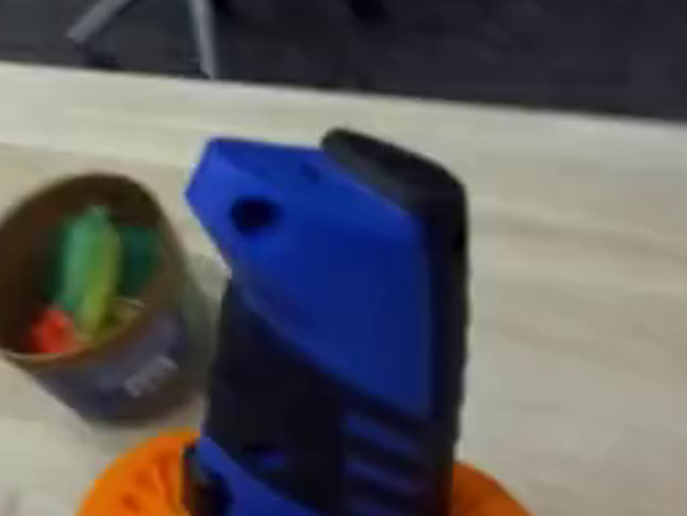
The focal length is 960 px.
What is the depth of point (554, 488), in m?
0.54
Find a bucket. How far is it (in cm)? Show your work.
Position in the image: (122, 377)
Endpoints: (10, 210), (189, 389)
Size in pixels = √((189 − 10)² + (389 − 210)²) = 253 px
Physical size ≈ 16.2 cm
Depth = focal length × physical size ÷ size in pixels = 960 × 16.2 ÷ 253 = 61.5 cm
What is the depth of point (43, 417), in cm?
65.4
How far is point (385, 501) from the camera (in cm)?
15.4
